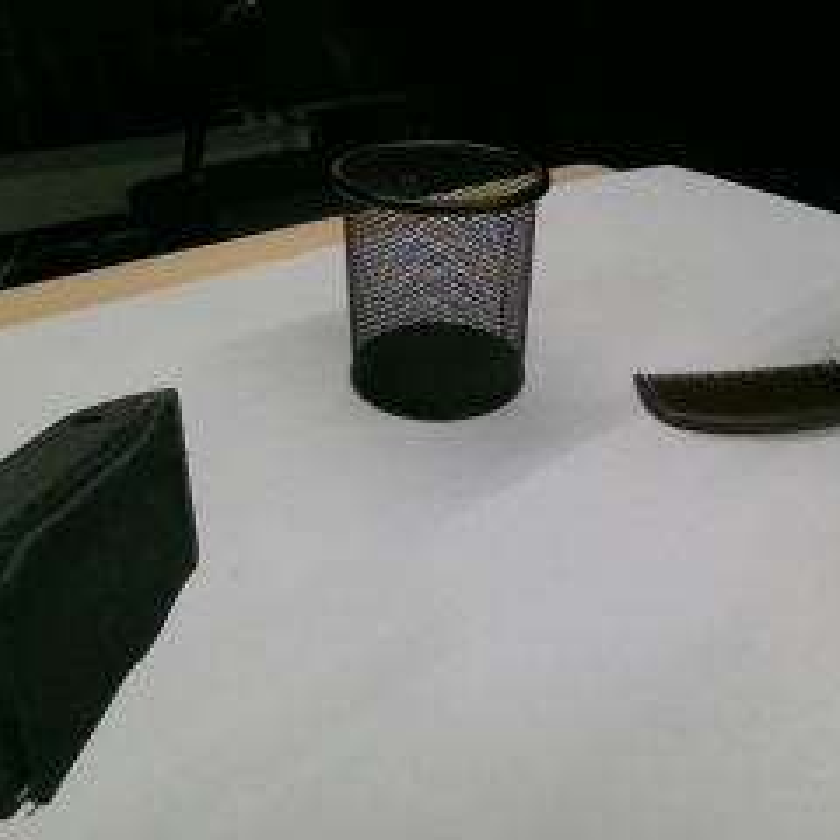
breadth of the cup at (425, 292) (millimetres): 76
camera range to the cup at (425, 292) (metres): 0.302
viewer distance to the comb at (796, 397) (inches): 14.0
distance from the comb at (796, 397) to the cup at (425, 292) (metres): 0.181
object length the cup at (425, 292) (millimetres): 127
